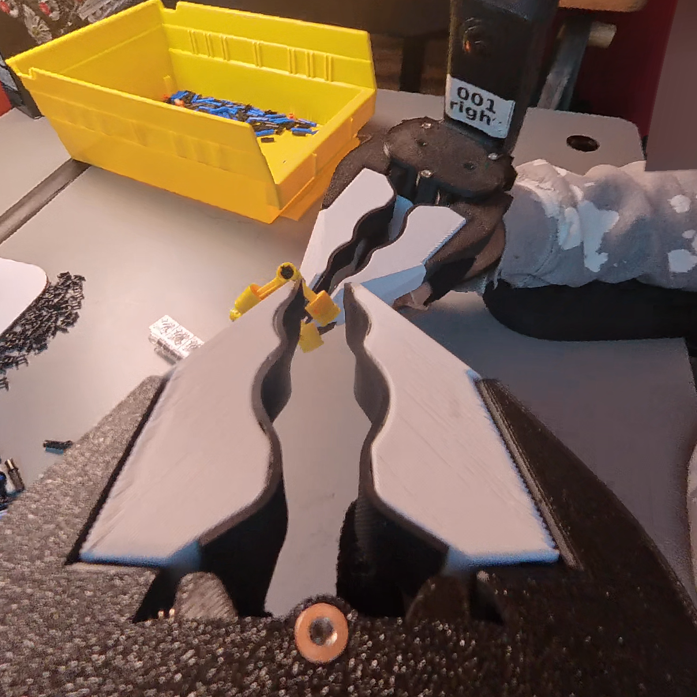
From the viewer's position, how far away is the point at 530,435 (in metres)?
0.085

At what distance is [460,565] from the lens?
0.065 meters

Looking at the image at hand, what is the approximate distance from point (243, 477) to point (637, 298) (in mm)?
373

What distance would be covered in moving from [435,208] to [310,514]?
185 millimetres

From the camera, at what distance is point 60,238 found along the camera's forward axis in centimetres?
42.0

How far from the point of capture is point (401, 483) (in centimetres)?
7.5

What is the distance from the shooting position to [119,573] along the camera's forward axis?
61 mm

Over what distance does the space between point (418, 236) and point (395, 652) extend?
0.663 ft

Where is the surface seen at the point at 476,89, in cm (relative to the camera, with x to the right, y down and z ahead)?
(6.6, -13.5, 24.3)

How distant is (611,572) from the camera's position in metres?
0.064

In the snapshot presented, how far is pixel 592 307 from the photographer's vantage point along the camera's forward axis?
0.354m

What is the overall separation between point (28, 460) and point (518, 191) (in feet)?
1.196

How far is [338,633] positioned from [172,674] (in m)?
0.018

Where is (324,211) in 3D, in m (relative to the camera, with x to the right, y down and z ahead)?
(-0.013, -0.070, 0.236)

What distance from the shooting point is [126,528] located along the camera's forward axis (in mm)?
66

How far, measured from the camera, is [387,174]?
0.846 feet

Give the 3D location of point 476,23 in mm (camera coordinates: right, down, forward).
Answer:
(57, -147, 209)
